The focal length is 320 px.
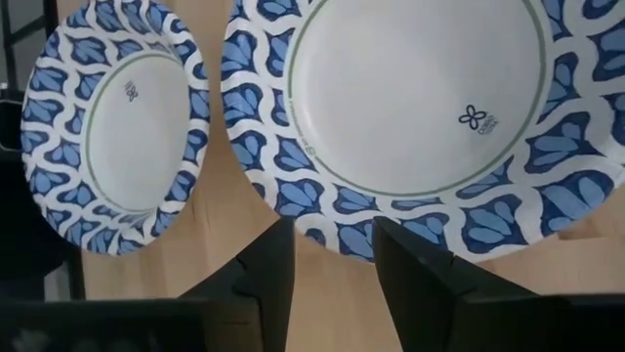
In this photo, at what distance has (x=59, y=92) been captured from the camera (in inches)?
10.19

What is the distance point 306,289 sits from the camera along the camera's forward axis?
21.0 cm

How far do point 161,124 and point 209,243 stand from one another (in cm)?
10.5

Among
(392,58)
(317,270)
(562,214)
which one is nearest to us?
(562,214)

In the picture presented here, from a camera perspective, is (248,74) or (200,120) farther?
(200,120)

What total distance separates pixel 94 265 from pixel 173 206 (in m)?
0.150

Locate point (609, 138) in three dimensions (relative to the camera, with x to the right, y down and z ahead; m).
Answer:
(0.104, -0.013, 0.110)

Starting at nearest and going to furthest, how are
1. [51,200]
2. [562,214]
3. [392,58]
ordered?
[562,214], [392,58], [51,200]

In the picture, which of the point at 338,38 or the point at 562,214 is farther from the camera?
the point at 338,38

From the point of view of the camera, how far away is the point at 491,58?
165 mm

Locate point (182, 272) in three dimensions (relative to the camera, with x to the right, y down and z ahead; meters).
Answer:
(-0.101, 0.076, 0.247)

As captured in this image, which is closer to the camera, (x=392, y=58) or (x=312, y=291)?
(x=392, y=58)

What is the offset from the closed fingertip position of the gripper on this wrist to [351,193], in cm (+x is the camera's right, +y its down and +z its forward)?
(1.0, -0.9, 5.6)

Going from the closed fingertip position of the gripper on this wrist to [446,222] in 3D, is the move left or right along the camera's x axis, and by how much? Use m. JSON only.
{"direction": "right", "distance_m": 0.045}

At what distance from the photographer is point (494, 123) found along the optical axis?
0.525 feet

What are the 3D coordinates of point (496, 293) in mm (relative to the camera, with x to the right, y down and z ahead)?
(35, 23, 60)

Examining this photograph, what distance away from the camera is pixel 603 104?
11.9 cm

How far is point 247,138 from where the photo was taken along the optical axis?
0.159m

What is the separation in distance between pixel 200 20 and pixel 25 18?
0.224 metres

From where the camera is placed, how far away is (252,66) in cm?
16.7

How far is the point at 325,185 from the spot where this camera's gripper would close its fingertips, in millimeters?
55

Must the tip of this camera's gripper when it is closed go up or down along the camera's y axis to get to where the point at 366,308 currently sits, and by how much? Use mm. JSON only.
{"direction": "down", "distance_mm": 64}

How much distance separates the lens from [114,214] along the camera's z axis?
0.248 m

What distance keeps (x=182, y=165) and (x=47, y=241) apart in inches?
8.45

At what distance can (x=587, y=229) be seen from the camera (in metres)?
0.158

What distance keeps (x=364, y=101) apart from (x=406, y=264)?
0.123 meters

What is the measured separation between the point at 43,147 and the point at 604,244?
14.99 inches
